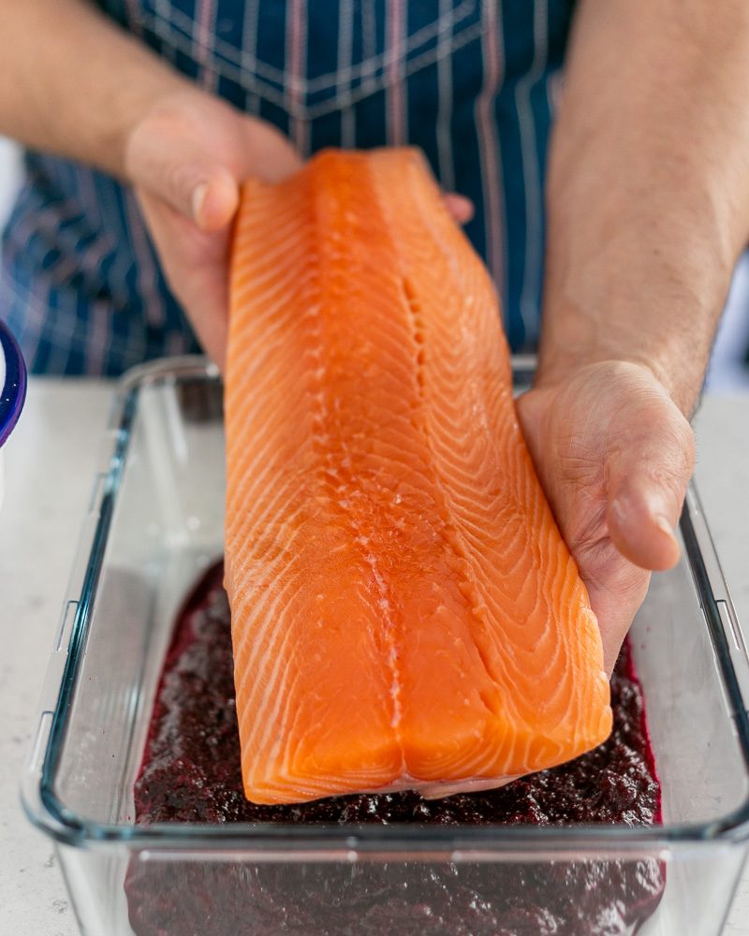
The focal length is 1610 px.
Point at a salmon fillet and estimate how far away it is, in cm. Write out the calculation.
Pixel: (389, 504)
Endpoints: (329, 153), (436, 795)
Span in pixels = √((436 - 329)² + (795 - 153)²) = 651 px
Physical span ≈ 25.0 cm
Distance = focal length × physical span / span in pixels = 1610 × 25.0 / 651 = 61.8 cm
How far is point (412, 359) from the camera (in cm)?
67.2
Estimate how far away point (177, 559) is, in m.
0.77
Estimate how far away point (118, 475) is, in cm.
71.1
